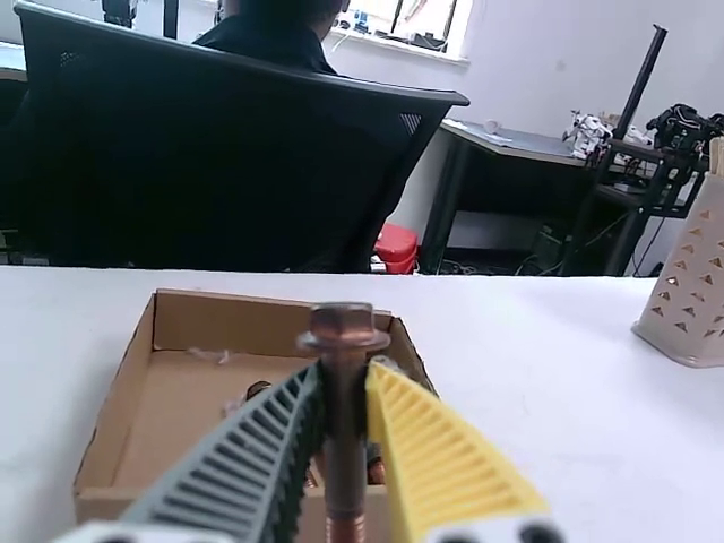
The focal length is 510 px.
The range from the camera to the upright bolt at x=344, y=329 is 12.1 centimetres.
From pixel x=481, y=192 to the upright bolt at x=344, y=329 it is 201.4 centimetres.
The depth at pixel x=446, y=341 is 39.5 centimetres.
In this image, the depth of pixel x=503, y=421 is roughly 32.1 centimetres.
As the crow flies, pixel x=503, y=421 to pixel x=141, y=126 is 45.0 centimetres.
Of pixel x=212, y=519 and pixel x=481, y=192, the lower depth value goes to pixel x=212, y=519.
Pixel x=105, y=174 has a depth from the camera of 54.9 centimetres.
